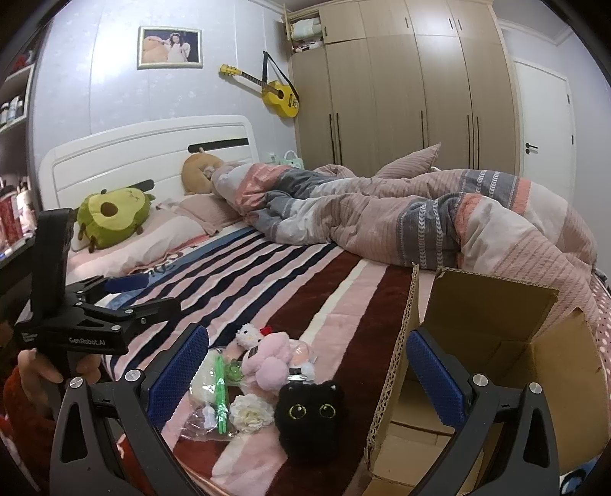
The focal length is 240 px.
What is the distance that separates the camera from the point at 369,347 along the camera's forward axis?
328 millimetres

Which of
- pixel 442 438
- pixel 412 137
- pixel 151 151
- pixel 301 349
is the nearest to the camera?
pixel 442 438

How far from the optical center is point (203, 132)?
3.976 ft

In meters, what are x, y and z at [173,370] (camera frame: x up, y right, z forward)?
(-0.045, -0.054, 0.077)

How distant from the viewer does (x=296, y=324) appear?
40.3cm

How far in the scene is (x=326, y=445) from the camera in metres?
0.18

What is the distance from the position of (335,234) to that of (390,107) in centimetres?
164.8

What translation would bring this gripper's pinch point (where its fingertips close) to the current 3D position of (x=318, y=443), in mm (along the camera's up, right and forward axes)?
(-147, 12, 51)

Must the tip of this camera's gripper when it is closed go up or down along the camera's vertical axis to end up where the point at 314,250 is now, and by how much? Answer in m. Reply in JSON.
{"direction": "up", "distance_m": 0.065}

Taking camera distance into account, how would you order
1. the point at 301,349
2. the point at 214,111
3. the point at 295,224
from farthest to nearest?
1. the point at 214,111
2. the point at 295,224
3. the point at 301,349

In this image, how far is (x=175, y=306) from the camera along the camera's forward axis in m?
0.18

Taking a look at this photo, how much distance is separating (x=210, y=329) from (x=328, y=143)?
2.14m

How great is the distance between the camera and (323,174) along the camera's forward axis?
993 millimetres

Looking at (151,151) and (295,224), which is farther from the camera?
(151,151)

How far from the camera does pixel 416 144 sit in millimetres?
1668

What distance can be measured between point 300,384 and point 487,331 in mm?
206

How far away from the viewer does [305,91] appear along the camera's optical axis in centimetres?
190.3

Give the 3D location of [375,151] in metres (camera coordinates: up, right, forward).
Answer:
(0.975, 0.632, 1.889)

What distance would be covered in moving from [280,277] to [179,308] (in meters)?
0.38

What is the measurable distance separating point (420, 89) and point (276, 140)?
1.39 m

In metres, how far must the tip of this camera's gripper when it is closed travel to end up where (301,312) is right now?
0.31

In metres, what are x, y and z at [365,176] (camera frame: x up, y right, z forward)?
(0.784, 0.564, 2.050)

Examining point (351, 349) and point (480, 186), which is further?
point (480, 186)

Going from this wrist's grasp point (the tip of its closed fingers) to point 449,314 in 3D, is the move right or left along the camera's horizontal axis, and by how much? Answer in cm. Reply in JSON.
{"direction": "right", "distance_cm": 13.0}

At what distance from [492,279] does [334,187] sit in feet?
2.26

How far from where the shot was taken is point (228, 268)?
2.065ft

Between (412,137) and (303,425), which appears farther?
(412,137)
